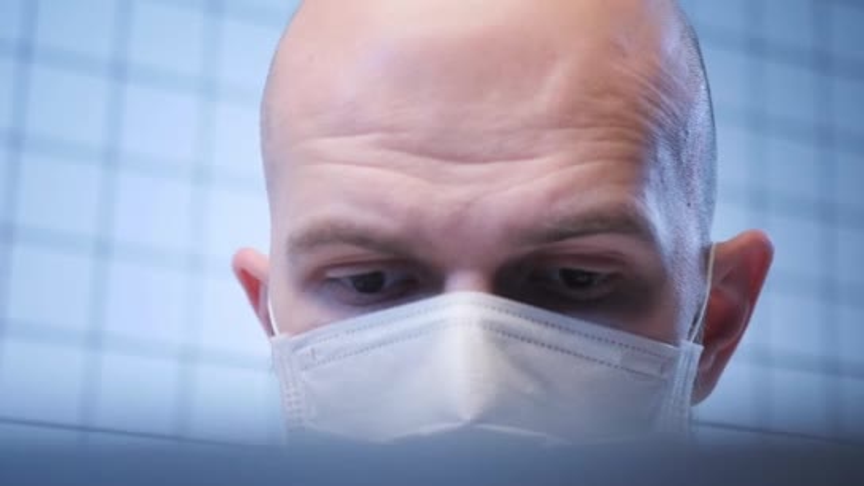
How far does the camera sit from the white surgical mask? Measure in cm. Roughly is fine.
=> around 66 centimetres
